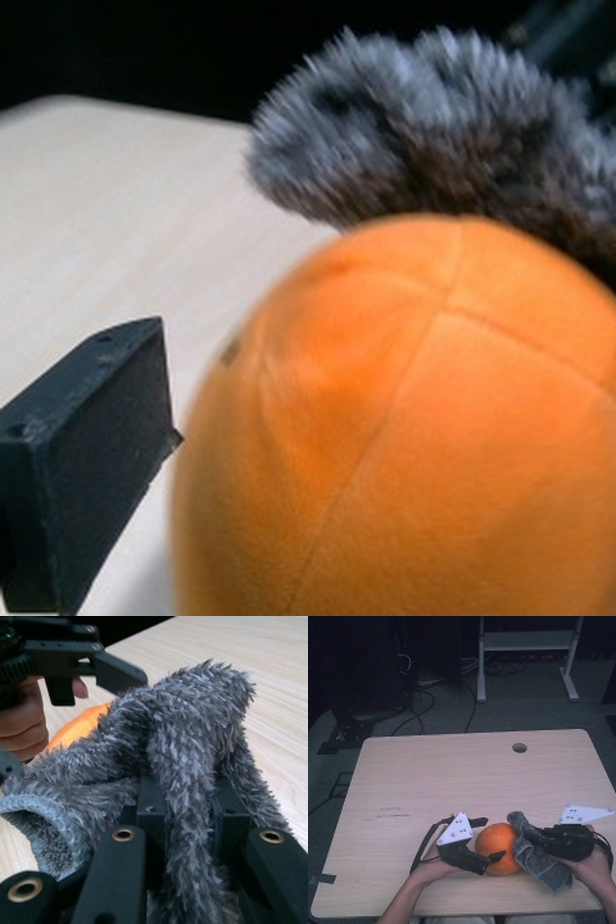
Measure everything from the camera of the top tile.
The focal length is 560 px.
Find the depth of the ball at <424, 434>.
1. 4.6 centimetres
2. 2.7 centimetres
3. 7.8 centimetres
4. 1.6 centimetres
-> 3
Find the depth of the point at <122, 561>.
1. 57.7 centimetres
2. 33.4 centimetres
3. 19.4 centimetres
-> 3
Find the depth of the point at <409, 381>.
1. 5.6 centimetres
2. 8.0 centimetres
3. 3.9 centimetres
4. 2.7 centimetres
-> 2
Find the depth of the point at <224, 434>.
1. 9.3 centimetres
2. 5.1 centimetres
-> 1
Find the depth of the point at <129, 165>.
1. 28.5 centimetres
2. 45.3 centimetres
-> 2
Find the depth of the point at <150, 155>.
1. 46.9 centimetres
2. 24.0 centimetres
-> 1
